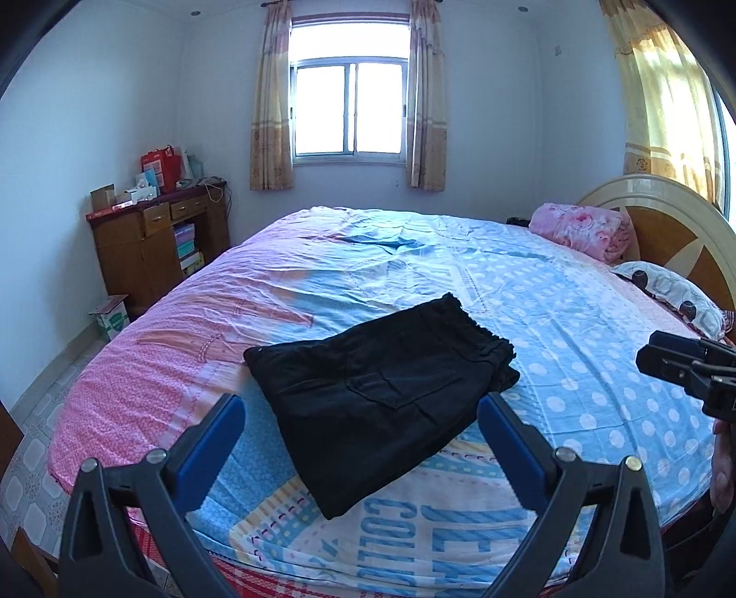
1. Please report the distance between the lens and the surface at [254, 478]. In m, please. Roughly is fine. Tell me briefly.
The camera is 0.23 metres from the surface at [254, 478].
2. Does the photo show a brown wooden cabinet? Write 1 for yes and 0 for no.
1
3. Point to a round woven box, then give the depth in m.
I can't tell, because I don't see any round woven box.
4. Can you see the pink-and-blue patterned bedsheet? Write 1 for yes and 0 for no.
1
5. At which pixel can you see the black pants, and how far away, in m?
[382, 382], 0.30 metres
